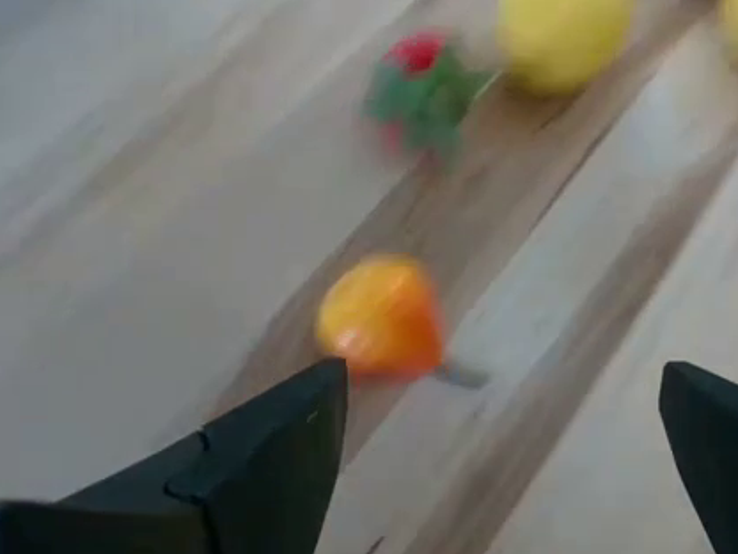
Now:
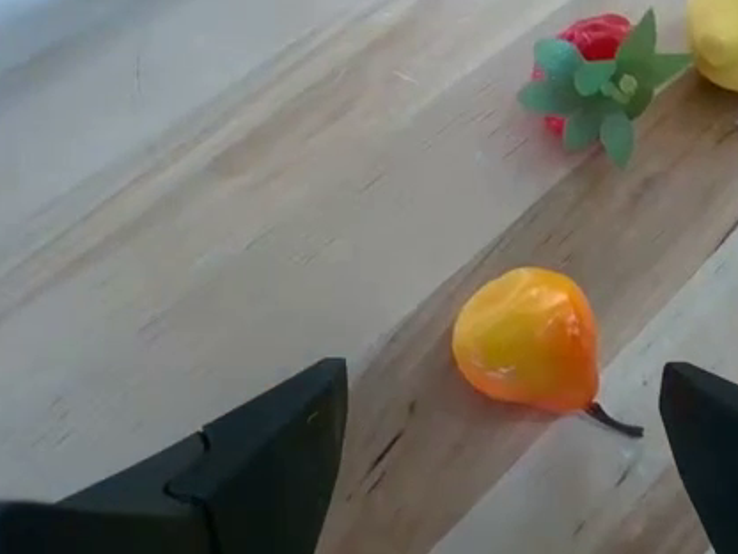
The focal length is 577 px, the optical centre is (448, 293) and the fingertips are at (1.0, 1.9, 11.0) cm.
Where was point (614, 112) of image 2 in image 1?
[440, 120]
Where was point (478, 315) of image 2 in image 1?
[338, 304]
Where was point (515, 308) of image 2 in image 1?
[368, 296]
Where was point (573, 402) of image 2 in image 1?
[428, 363]
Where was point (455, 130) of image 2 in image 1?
[305, 142]
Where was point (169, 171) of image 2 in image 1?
[51, 190]
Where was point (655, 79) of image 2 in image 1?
[469, 90]
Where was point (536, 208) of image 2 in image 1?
[384, 204]
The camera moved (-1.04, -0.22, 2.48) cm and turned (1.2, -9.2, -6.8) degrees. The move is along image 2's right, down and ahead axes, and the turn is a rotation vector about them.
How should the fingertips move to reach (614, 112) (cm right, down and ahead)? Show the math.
In image 1: (440, 120)
Lens distortion: small
Corrected for the turn = (440, 120) rotated by (-1.2, 9.2, 6.8) degrees = (553, 137)
Shift in x = 553 - 614 = -61 px
Pixels from centre = 553 - 448 = 105 px
Depth = (focal length × move right - pixels from centre × move ahead) / shift = (577 × (-1.04) - 105 × 2.48) / (-61) = (-600.08 - 260.4) / (-61) = -860.48 / (-61) = 14.1 cm
Right of the camera = (x - centre x) × depth / focal length = (614 - 448) × 14.1 / 577 = 4.1 cm
Down from the camera = (y - centre y) × depth / focal length = (112 - 293) × 14.1 / 577 = -4.4 cm
From the fingertips = (right, down, depth) - fingertips = (4.1, -4.4, 14.1) - (1.0, 1.9, 11.0) = (3.1, -6.3, 3.1) cm
Between the fingers? no
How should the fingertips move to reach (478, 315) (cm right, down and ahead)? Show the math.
In image 1: (338, 304)
Lens distortion: small
Corrected for the turn = (338, 304) rotated by (-1.2, 9.2, 6.8) degrees = (430, 308)
Shift in x = 430 - 478 = -48 px
Pixels from centre = 430 - 448 = -18 px
Depth = (focal length × move right - pixels from centre × move ahead) / shift = (577 × (-1.04) - (-18) × 2.48) / (-48) = (-600.08 - (-44.64)) / (-48) = -555.44 / (-48) = 11.6 cm
Right of the camera = (x - centre x) × depth / focal length = (478 - 448) × 11.6 / 577 = 0.6 cm
Down from the camera = (y - centre y) × depth / focal length = (315 - 293) × 11.6 / 577 = 0.4 cm
From the fingertips = (right, down, depth) - fingertips = (0.6, 0.4, 11.6) - (1.0, 1.9, 11.0) = (-0.4, -1.5, 0.6) cm
Between the fingers? maybe
